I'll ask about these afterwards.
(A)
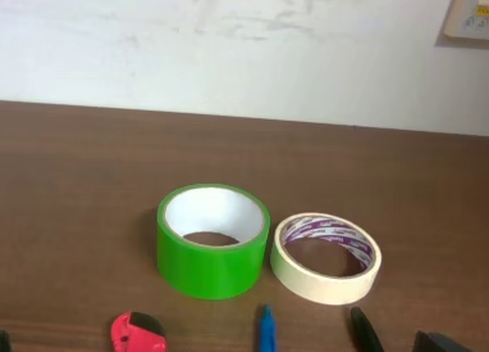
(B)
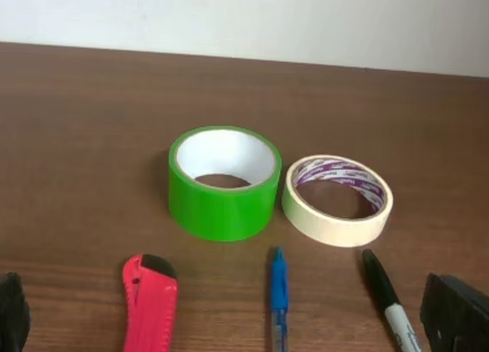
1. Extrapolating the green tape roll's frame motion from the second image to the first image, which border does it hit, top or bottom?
bottom
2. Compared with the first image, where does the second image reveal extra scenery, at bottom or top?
bottom
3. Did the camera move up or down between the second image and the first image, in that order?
up
